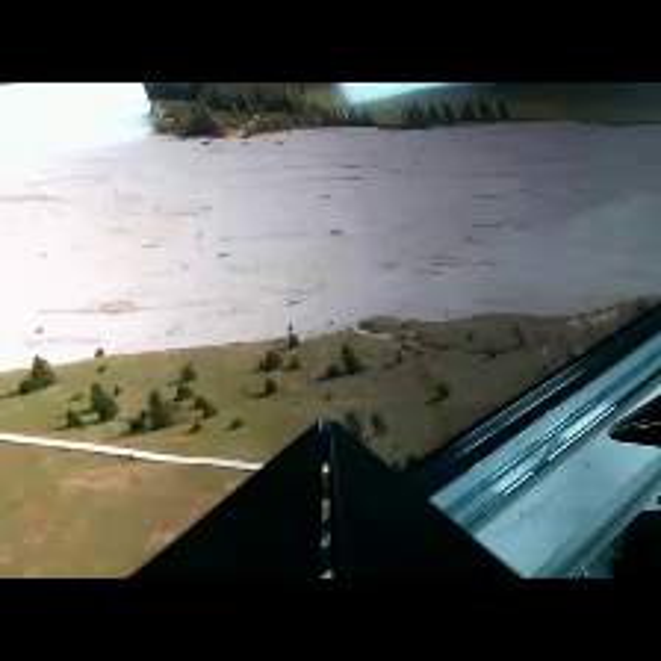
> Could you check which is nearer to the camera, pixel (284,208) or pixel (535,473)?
Pixel (284,208).
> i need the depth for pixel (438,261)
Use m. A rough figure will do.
0.58 m.
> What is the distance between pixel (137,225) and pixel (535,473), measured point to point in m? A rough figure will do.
0.39 m.
